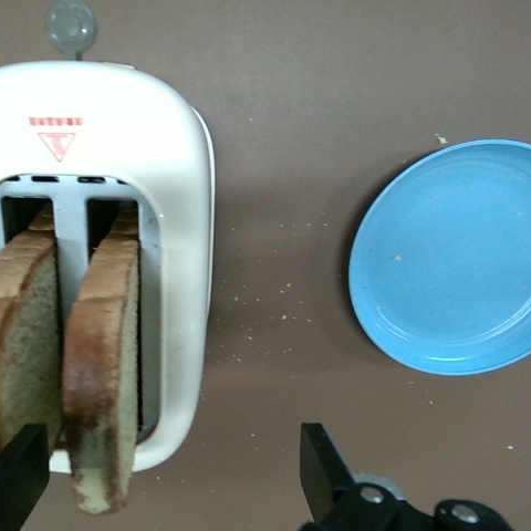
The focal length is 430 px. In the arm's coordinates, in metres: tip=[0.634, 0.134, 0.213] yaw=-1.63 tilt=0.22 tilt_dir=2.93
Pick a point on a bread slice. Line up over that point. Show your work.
Bread slice: pixel (102, 323)
Where the gripper would land: (186, 355)
Offset right in the image ≈ -0.024 m
Offset up in the image ≈ 0.047 m
Image right, in the arm's axes = (cos(yaw), sin(yaw)) = (cos(-1.63), sin(-1.63)) = (-0.059, -0.998)
Image up, in the arm's axes = (-sin(yaw), cos(yaw)) = (0.998, -0.059)
Move = offset right × image right + offset up × image up = -0.024 × (-0.059, -0.998) + 0.047 × (0.998, -0.059) = (0.048, 0.021) m
Goal = tip + move = (0.634, 0.134) + (0.048, 0.021) = (0.682, 0.155) m
Length of the move = √(0.048² + 0.021²) = 0.052 m
Already lined up (within 0.02 m)? 0.052 ≥ 0.02, so no
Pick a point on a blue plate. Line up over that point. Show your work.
Blue plate: pixel (450, 262)
Where the gripper would land: (186, 355)
Offset right in the image ≈ 0.215 m
Offset up in the image ≈ 0.002 m
Image right, in the arm's axes = (cos(yaw), sin(yaw)) = (cos(-1.63), sin(-1.63)) = (-0.059, -0.998)
Image up, in the arm's axes = (-sin(yaw), cos(yaw)) = (0.998, -0.059)
Move = offset right × image right + offset up × image up = 0.215 × (-0.059, -0.998) + 0.002 × (0.998, -0.059) = (-0.011, -0.215) m
Goal = tip + move = (0.634, 0.134) + (-0.011, -0.215) = (0.623, -0.081) m
Length of the move = √((-0.011)² + (-0.215)²) = 0.215 m
Already lined up (within 0.02 m)? 0.215 ≥ 0.02, so no
